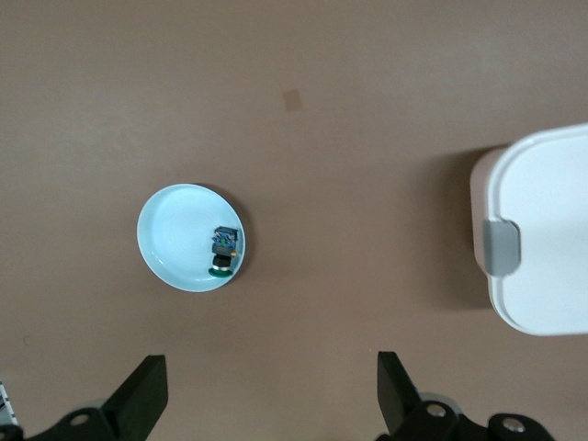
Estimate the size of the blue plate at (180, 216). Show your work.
Real size ≈ 18.2 cm
Edge pixels: (191, 184), (191, 290)
Apparent size = 290 − 184 = 106 px
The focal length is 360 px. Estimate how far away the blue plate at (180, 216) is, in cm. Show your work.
Depth = focal length × real size ÷ apparent size = 360 × 18.2 ÷ 106 = 61.8 cm
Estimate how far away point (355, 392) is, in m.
0.637
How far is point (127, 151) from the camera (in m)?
0.579
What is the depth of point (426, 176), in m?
0.533
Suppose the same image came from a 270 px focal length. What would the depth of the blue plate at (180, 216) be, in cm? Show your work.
Depth = focal length × real size ÷ apparent size = 270 × 18.2 ÷ 106 = 46.4 cm
